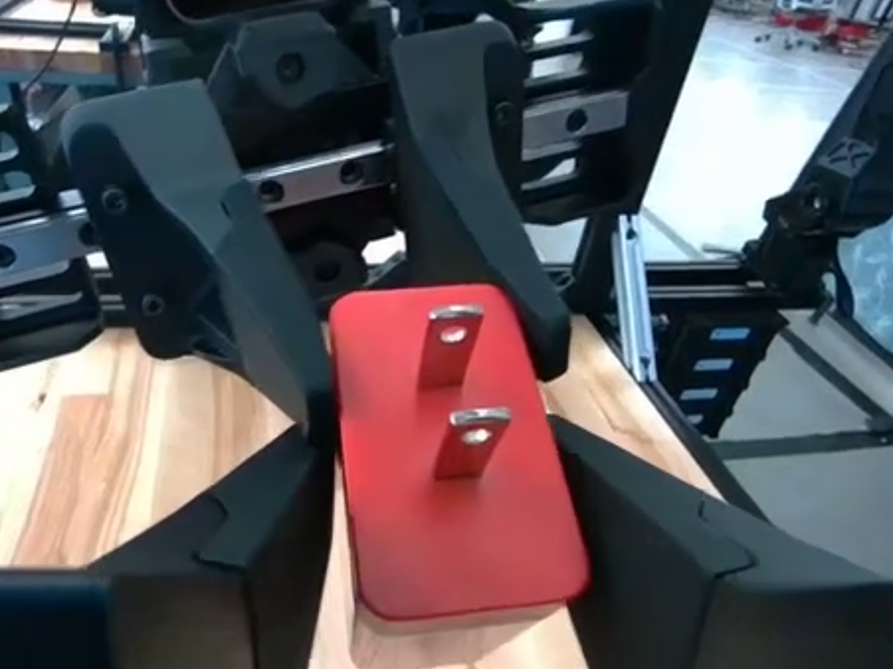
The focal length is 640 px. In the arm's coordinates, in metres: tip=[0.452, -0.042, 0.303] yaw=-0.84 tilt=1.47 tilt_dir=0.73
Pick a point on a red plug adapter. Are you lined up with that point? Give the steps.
Red plug adapter: at (466, 541)
Where the gripper would land if lowered straight down: (435, 451)
Error right in the image ≈ 0.001 m
Error up in the image ≈ -0.028 m
Image right, in the arm's axes = (cos(yaw), sin(yaw)) = (cos(-0.84), sin(-0.84)) = (0.667, -0.745)
Image up, in the arm's axes = (-sin(yaw), cos(yaw)) = (0.745, 0.667)
Move = error right × image right + error up × image up = 0.001 × (0.667, -0.745) + (-0.028) × (0.745, 0.667) = (-0.020, -0.019) m
New position = tip + move = (0.452, -0.042) + (-0.020, -0.019) = (0.432, -0.061) m
Distance to move = √((-0.020)² + (-0.019)²) = 0.028 m
Lined up (within 0.02 m)? 0.028 ≥ 0.02, so no
